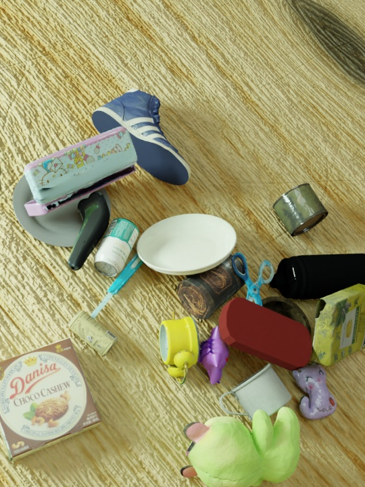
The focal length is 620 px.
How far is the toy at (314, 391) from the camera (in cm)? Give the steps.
Edges: (304, 367), (322, 418)
Actual span across the view: about 9.8 cm
Apparent span = sqrt((322 - 304)^2 + (418 - 367)^2) = 54 px
Depth = focal length * actual span / apparent span = 620 * 9.8 / 54 = 112.5 cm
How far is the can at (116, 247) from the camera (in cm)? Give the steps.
Edges: (128, 219), (103, 275)
Actual span across the view: about 10.9 cm
Apparent span = sqrt((128 - 103)^2 + (275 - 219)^2) = 61 px
Depth = focal length * actual span / apparent span = 620 * 10.9 / 61 = 110.8 cm
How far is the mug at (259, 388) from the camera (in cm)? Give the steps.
Edges: (224, 412), (279, 376)
Actual span across the view: about 11.0 cm
Apparent span = sqrt((279 - 224)^2 + (412 - 376)^2) = 66 px
Depth = focal length * actual span / apparent span = 620 * 11.0 / 66 = 103.3 cm
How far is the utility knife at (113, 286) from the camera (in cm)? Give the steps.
Edges: (139, 258), (91, 317)
Actual span across the view: about 13.5 cm
Apparent span = sqrt((139 - 91)^2 + (317 - 258)^2) = 76 px
Depth = focal length * actual span / apparent span = 620 * 13.5 / 76 = 110.1 cm
